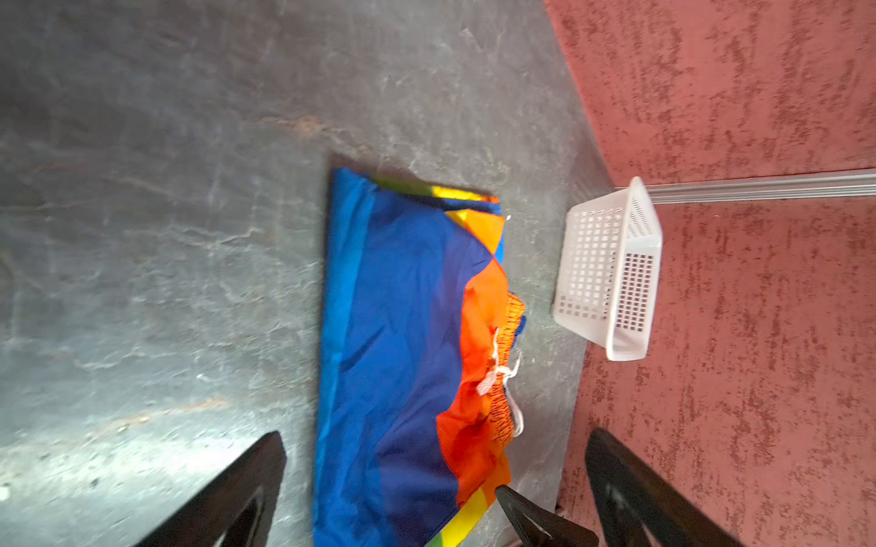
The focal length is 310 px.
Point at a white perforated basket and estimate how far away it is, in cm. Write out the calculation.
Pixel: (612, 244)
Edges: (598, 343), (621, 189)
Span in the image = sqrt((621 - 598)^2 + (343 - 189)^2) = 156 px
Physical span ≈ 22.2 cm
Distance = focal length * physical span / span in the image = 310 * 22.2 / 156 = 44.1 cm
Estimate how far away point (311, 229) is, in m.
0.216
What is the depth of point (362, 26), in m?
0.229
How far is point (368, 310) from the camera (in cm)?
21.3
